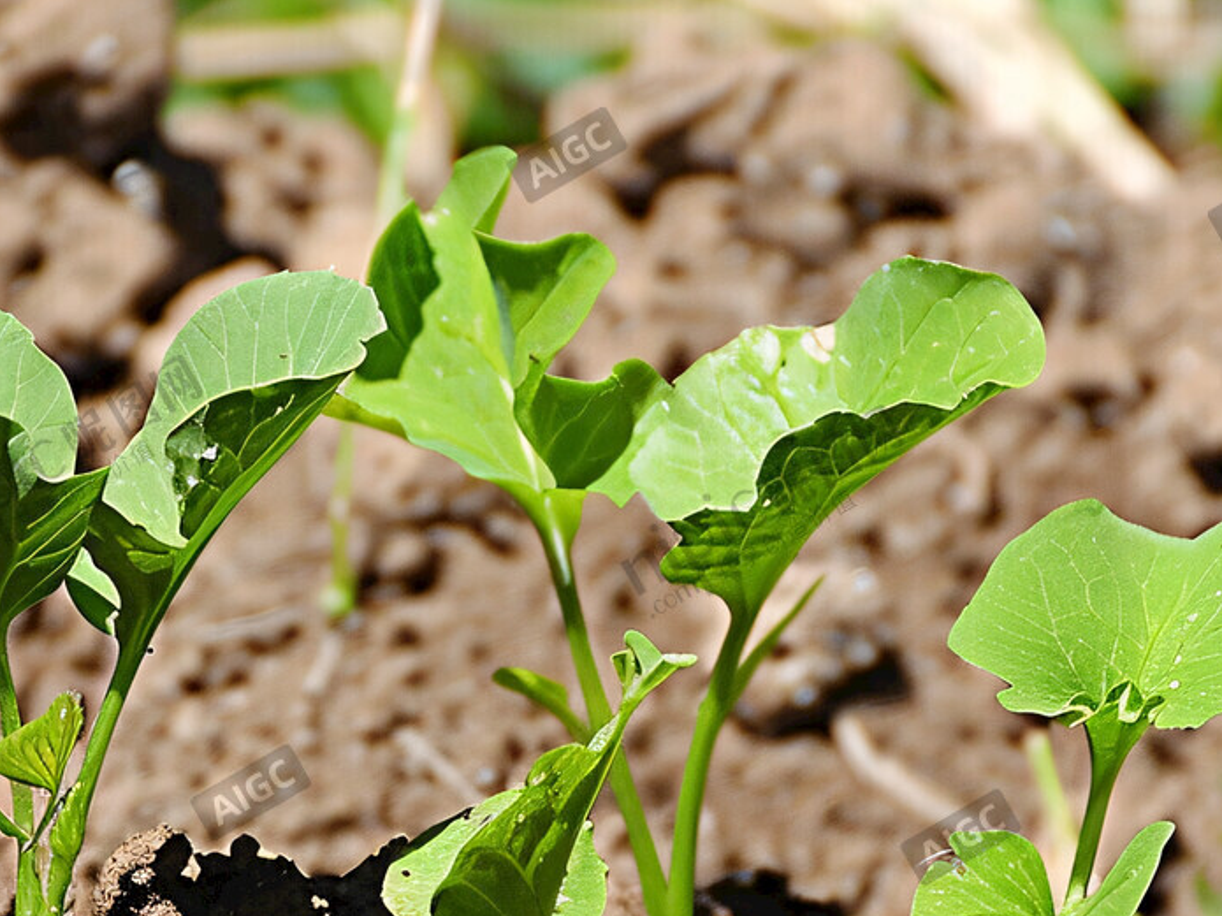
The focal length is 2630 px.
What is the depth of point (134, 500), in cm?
27.7
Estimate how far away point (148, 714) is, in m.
0.398
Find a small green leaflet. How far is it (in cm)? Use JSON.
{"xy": [521, 858], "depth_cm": 26.2}
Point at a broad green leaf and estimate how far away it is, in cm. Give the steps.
Position in the image: (814, 419)
Edges: (663, 516), (1013, 289)
Size in the image = sqrt((1013 - 663)**2 + (516 - 289)**2) = 417 px
True size ~ 4.4 cm
Distance = focal length * true size / size in the image = 2630 * 4.4 / 417 = 27.8 cm
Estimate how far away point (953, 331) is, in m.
0.275
